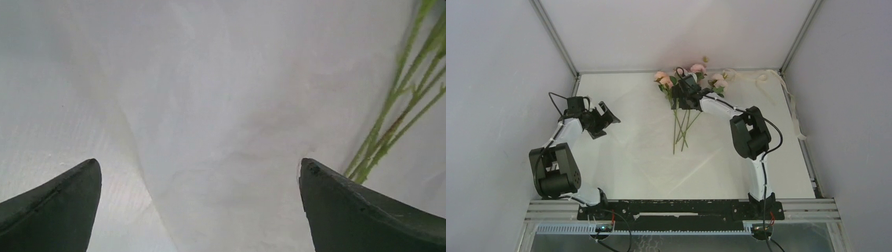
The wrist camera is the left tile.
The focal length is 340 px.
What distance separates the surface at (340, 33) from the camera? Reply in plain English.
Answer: That's 297 mm.
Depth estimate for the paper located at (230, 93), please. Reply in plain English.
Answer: Depth: 249 mm.
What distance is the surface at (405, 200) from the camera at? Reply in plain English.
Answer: That's 545 mm.
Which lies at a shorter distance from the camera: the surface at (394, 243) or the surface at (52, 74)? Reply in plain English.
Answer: Closer: the surface at (394, 243)
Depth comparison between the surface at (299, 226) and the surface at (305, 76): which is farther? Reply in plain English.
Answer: The surface at (299, 226).
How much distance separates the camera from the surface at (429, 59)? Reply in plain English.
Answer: Estimated at 405 mm.
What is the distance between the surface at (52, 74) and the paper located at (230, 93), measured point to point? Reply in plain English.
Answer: It comes to 123 mm.
